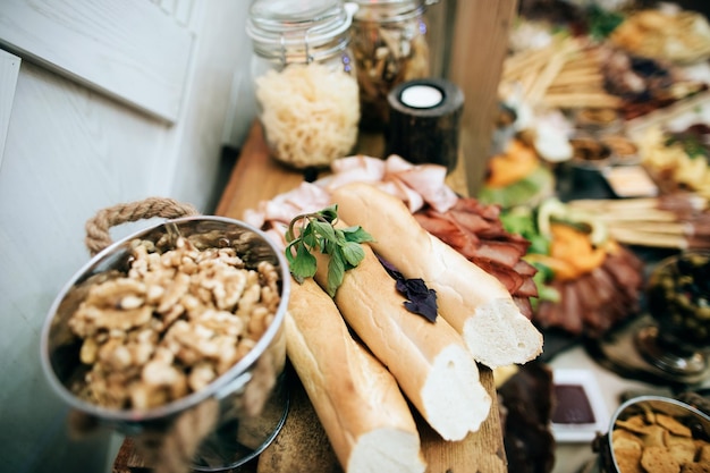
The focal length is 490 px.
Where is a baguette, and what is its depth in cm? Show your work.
Position in the image: (413, 348)
Opposite edges: (318, 253), (479, 428)
Size in the image = sqrt((479 - 318)^2 + (428 - 253)^2) = 238 px
Physical size: about 17.9 cm
Depth = focal length * physical size / size in the image = 490 * 17.9 / 238 = 36.9 cm
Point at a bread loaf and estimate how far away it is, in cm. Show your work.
Position in the image: (444, 276)
Opposite edges: (346, 185), (534, 357)
Size in the image = sqrt((534 - 346)^2 + (357 - 185)^2) = 255 px
Physical size: about 21.1 cm
Depth = focal length * physical size / size in the image = 490 * 21.1 / 255 = 40.5 cm
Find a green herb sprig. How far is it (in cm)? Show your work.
Position in the image: (326, 243)
Opposite edges: (286, 241), (364, 252)
Size in the image = sqrt((364 - 286)^2 + (252 - 241)^2) = 79 px
Physical size: about 6.5 cm
Depth = focal length * physical size / size in the image = 490 * 6.5 / 79 = 40.3 cm
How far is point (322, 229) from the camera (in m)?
0.38
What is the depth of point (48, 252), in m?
0.44
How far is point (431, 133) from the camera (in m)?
0.57
